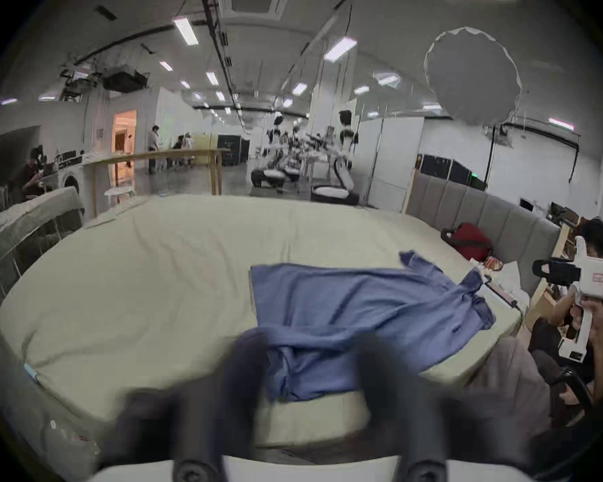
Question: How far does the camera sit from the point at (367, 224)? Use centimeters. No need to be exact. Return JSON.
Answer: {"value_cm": 93}

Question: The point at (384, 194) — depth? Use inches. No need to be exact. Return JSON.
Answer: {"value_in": 124}

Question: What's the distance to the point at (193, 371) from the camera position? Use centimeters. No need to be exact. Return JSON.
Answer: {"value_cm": 19}

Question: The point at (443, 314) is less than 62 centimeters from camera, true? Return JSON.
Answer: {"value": true}

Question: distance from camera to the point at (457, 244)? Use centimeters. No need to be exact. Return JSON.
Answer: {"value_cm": 80}

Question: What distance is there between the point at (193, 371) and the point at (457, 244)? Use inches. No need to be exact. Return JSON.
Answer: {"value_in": 46}

